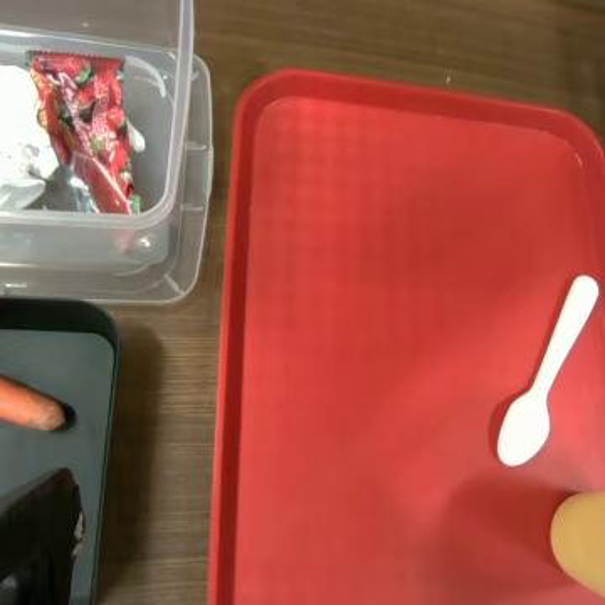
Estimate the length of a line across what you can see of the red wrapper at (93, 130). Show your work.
Real size: about 4.7 cm
Edge pixels: (51, 135), (126, 127)
Size in the image = sqrt((126 - 51)^2 + (135 - 127)^2) = 75 px
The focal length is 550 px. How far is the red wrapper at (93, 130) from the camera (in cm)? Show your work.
Depth = focal length * real size / size in the image = 550 * 4.7 / 75 = 34.5 cm
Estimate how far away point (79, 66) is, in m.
0.333
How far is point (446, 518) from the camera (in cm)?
35.0
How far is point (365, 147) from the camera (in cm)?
41.0
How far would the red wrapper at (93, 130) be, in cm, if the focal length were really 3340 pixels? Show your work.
Depth = focal length * real size / size in the image = 3340 * 4.7 / 75 = 209.3 cm
